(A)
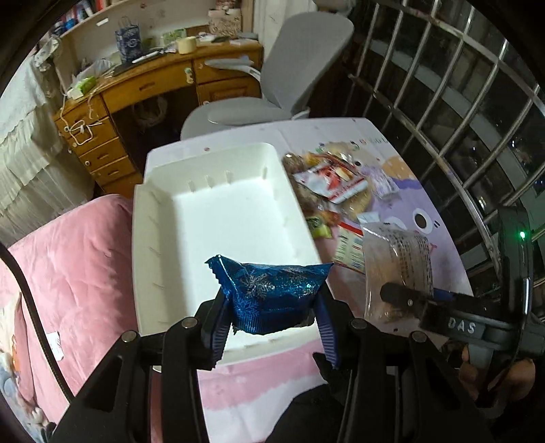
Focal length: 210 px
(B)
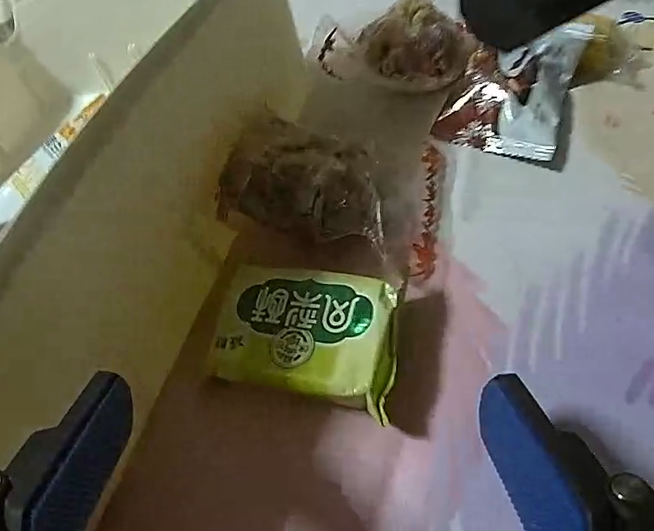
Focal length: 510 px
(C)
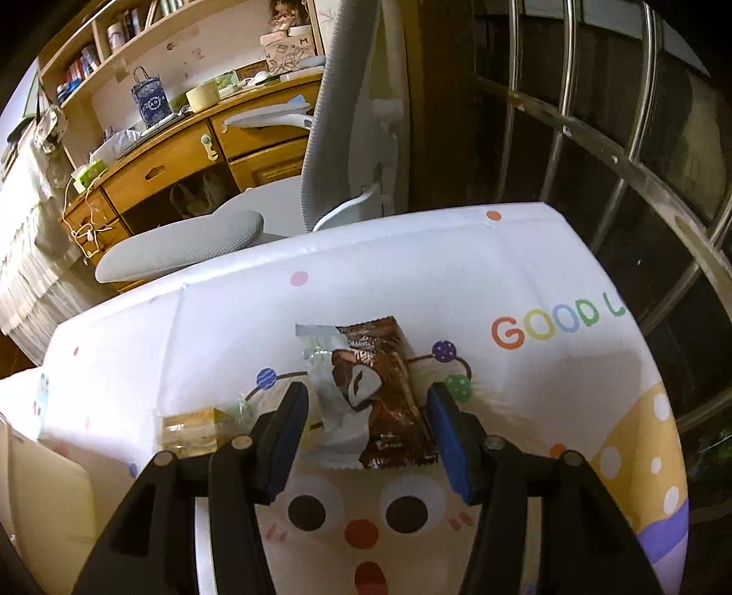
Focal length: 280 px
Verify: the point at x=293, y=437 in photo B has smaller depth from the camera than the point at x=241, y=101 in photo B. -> yep
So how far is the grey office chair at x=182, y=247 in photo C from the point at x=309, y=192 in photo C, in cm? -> 14.7
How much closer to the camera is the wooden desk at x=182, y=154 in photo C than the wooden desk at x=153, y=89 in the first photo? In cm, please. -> 13.6
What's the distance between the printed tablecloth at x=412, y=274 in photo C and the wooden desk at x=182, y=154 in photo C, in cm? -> 84.8
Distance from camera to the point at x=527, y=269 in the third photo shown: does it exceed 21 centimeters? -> nope
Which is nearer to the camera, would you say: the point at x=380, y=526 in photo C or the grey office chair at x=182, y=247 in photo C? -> point at x=380, y=526 in photo C
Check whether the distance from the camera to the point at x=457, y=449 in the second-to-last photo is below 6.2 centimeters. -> nope
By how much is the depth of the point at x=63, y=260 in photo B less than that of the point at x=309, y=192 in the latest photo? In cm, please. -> 16.4
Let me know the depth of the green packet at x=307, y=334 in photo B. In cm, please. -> 14.7
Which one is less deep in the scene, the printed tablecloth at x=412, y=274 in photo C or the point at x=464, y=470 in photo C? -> point at x=464, y=470 in photo C
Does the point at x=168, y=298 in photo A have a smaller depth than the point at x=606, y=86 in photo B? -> nope
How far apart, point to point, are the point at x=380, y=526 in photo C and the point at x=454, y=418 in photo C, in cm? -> 6.1
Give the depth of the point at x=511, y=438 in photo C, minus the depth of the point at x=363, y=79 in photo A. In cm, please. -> -49.1
